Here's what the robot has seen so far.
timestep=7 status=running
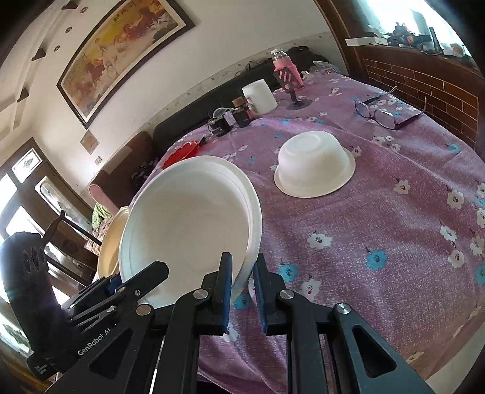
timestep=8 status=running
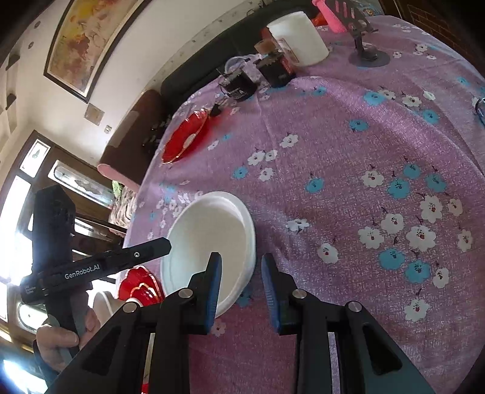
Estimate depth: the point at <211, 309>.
2.9in
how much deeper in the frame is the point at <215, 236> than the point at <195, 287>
4.3in
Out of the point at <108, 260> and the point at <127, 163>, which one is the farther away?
the point at <127, 163>
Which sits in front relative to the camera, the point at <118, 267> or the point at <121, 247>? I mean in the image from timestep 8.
the point at <118, 267>
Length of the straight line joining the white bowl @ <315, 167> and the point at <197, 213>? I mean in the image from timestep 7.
6.2in
